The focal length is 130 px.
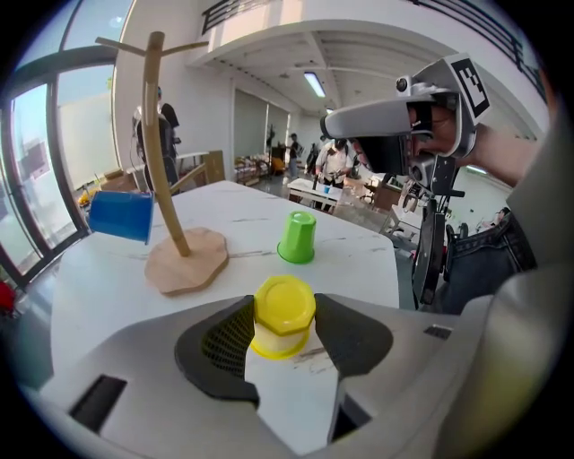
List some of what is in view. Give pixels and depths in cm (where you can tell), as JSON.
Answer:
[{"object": "small yellow plastic cup", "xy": [283, 314], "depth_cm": 9.1}, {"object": "blue plastic cup", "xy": [121, 215]}, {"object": "white marble-patterned table", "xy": [359, 261], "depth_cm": 25.4}, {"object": "small green plastic cup", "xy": [297, 238], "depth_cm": 21.5}]

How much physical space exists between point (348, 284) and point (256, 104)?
4681 mm

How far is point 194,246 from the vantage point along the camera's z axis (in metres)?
0.23

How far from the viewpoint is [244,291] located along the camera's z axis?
18.2cm

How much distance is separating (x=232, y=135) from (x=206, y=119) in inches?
32.04

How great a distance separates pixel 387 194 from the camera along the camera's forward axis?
3.31 meters

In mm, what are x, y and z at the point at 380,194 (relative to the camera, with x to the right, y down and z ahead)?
(2843, -945, 3411)

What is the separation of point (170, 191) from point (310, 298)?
0.22m

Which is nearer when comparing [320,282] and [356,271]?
[320,282]

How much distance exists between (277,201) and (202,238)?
0.913 ft

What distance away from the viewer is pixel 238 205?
0.40 m

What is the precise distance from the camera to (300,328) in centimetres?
8.5

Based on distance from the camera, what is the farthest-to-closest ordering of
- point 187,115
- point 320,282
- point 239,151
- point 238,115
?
point 239,151, point 238,115, point 187,115, point 320,282

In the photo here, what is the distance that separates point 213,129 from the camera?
2281 millimetres

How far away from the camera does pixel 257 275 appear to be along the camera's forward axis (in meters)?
0.21

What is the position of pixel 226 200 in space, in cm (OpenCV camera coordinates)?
(-19.0, -8.6, 42.7)

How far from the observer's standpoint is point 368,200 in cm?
409.4

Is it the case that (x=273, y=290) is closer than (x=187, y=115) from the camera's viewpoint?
Yes
